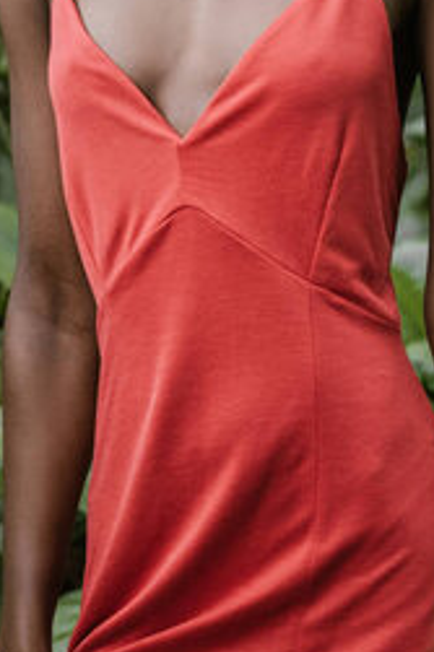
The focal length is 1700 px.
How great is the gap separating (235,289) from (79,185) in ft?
0.51

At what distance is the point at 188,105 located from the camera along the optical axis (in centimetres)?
122

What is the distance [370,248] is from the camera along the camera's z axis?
1246mm

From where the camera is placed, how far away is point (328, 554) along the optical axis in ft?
3.91

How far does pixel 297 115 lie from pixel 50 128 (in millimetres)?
247

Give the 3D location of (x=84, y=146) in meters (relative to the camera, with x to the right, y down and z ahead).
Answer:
(-0.10, -0.13, 1.24)

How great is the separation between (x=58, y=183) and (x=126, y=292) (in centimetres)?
17

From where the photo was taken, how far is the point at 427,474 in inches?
47.9

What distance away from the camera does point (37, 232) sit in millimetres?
1369

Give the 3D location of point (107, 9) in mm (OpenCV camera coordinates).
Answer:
(-82, -238, 1265)

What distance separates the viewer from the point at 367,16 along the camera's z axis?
1.19m

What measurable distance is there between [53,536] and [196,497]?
0.67ft

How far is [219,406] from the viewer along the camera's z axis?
1.20 metres

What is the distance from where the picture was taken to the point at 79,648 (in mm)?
1294

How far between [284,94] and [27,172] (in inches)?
11.0

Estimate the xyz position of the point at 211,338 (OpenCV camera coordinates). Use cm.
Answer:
(0, 1, 120)

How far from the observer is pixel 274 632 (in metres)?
1.20

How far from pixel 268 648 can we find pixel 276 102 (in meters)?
0.38
